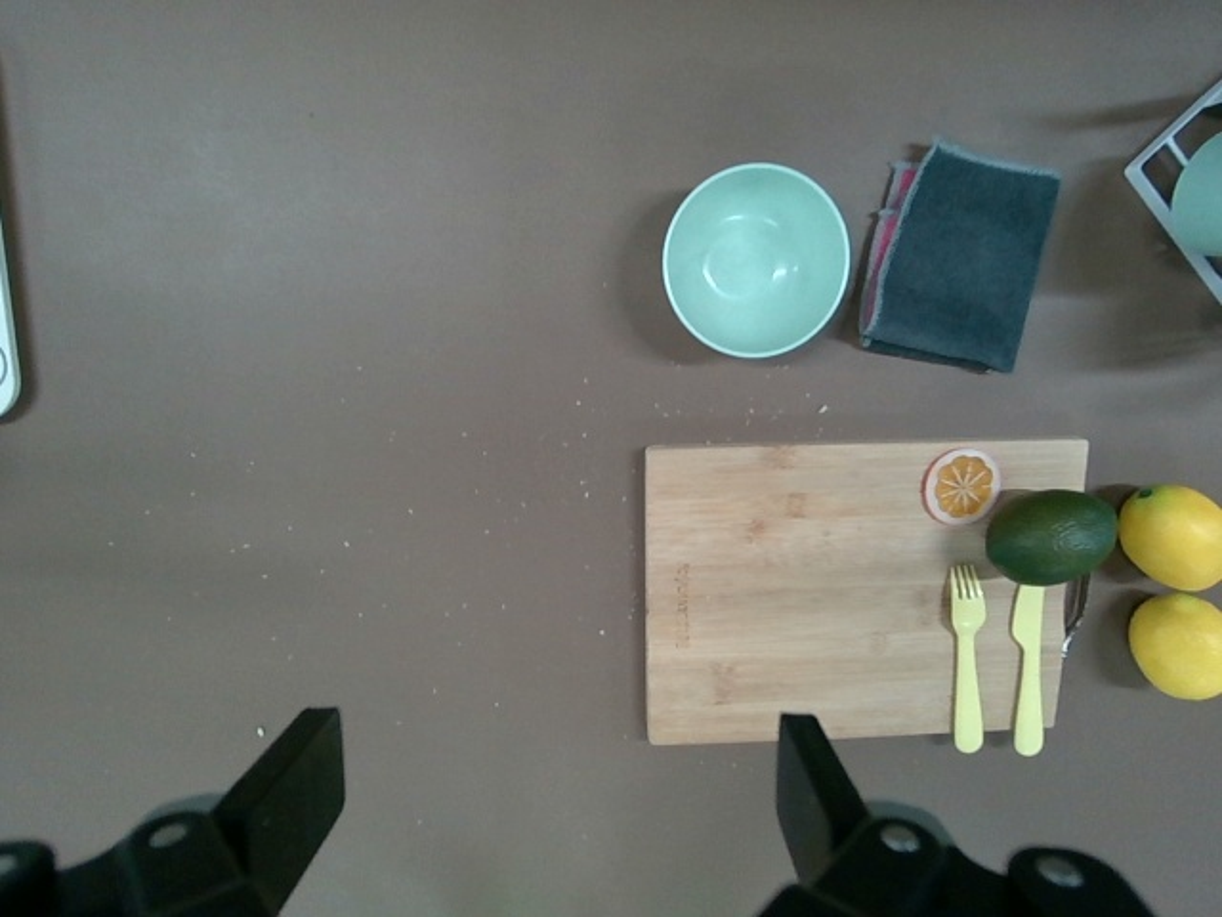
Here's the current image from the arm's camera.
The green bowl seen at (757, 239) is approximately 0.119 metres in width.
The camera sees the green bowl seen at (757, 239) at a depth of 0.499 metres.
